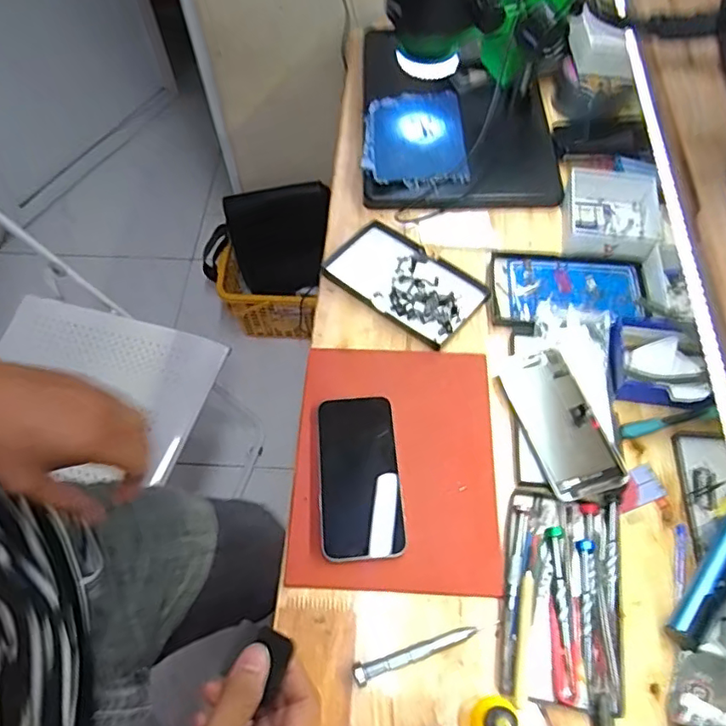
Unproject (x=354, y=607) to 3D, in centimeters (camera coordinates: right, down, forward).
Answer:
(-0.7, 21.7, 51.6)

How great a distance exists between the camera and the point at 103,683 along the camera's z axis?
0.453m

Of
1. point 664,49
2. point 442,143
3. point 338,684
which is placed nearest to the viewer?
point 664,49

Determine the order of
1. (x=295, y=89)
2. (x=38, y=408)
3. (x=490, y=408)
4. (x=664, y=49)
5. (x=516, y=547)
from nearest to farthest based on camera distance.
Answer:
(x=38, y=408) < (x=664, y=49) < (x=516, y=547) < (x=490, y=408) < (x=295, y=89)

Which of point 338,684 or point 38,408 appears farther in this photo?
point 338,684

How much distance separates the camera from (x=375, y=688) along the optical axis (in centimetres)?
48.9

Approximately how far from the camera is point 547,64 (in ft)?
2.724

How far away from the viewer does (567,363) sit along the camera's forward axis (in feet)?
2.065

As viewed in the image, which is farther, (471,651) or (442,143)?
(442,143)

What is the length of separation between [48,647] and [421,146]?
2.254ft

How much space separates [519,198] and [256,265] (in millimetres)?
764

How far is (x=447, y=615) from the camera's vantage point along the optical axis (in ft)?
1.670

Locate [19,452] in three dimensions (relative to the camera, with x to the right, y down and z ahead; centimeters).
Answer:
(-21.2, 5.6, 36.0)

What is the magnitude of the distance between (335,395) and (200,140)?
147.4cm

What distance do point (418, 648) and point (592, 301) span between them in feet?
1.378

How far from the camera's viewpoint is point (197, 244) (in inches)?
67.51

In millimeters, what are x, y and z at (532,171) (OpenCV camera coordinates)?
(246, -278, 843)

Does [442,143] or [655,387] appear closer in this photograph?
[655,387]

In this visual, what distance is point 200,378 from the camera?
1.007 m

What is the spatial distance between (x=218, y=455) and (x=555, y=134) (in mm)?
976

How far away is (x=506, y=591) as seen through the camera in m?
0.518

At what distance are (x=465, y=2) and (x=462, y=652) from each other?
0.660 meters

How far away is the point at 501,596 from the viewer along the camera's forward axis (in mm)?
517
